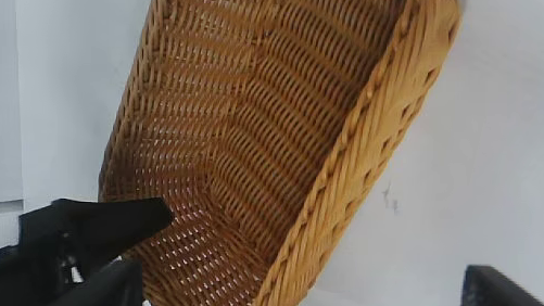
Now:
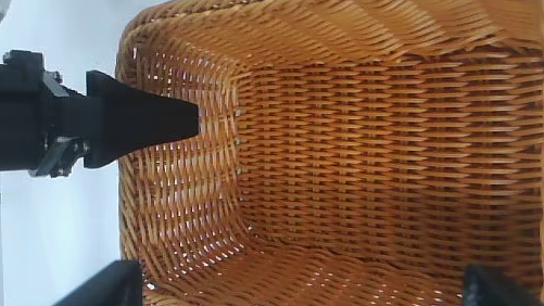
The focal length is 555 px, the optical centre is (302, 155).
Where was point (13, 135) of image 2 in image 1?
moved
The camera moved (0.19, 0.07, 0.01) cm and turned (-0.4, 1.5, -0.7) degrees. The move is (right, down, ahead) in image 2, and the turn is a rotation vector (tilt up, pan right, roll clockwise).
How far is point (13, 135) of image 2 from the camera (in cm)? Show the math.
Same point in image 1: it moved, so can't triangulate
Estimated depth ≈ 25.4 cm
